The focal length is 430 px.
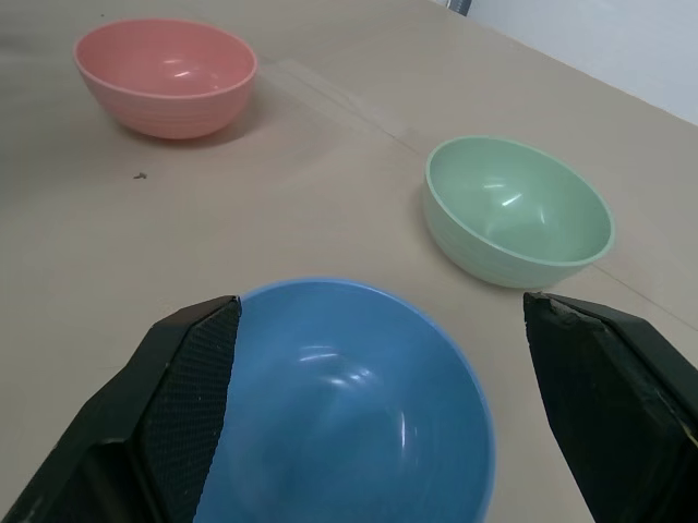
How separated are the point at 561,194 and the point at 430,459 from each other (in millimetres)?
237

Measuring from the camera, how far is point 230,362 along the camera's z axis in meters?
0.093

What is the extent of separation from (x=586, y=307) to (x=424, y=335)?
5.14 inches

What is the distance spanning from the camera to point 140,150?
1.056ft

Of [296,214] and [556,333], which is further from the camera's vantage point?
[296,214]

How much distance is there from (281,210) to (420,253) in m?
0.104

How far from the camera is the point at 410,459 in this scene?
0.660ft

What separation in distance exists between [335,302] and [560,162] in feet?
0.771

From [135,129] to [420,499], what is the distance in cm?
30.6

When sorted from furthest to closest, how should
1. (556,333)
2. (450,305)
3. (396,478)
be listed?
(450,305)
(396,478)
(556,333)

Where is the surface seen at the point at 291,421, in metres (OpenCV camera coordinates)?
(-0.025, 0.077, 0.205)

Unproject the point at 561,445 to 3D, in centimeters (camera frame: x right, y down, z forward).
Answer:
(4.2, 3.5, 8.2)

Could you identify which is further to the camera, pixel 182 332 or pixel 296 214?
pixel 296 214

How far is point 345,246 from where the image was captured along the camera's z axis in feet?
0.986

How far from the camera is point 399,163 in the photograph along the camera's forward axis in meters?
0.381

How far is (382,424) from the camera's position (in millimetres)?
211

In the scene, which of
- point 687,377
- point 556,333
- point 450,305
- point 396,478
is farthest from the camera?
point 450,305

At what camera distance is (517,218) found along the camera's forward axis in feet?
1.123

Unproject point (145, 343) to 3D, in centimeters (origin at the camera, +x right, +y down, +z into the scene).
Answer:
(-3.3, 1.4, 7.2)

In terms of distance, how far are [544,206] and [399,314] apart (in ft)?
0.649

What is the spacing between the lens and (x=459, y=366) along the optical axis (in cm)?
19.6

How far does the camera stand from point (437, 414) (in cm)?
20.2

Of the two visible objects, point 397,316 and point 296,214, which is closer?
point 397,316
